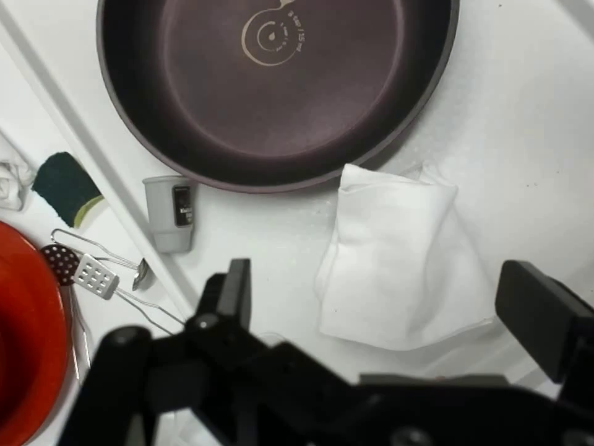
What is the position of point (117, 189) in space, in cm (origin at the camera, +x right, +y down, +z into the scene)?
(-18.1, -3.4, 45.2)

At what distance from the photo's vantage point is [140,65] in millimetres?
452

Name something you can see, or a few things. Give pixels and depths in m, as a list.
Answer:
- grey cup [169, 213]: 0.422 m
- red plate [13, 279]: 0.484 m
- white cloth [394, 266]: 0.362 m

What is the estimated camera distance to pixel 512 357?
389mm

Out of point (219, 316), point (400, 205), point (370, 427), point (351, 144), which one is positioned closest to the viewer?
point (370, 427)

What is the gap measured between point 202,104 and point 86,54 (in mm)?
143

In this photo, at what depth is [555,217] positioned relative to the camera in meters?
0.398

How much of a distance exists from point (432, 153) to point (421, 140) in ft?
0.053

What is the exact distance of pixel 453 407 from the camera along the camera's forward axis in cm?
8.1

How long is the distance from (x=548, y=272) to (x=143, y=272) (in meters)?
0.376

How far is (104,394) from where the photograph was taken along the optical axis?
0.086 metres

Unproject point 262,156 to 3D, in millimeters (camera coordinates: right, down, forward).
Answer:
(-34, -65, 445)

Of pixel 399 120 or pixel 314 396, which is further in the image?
pixel 399 120

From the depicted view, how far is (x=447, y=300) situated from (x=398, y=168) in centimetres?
12.7

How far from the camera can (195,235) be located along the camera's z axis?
0.456m

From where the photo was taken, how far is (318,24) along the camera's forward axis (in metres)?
0.443

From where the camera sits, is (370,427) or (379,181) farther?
(379,181)

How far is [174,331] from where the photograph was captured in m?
0.453
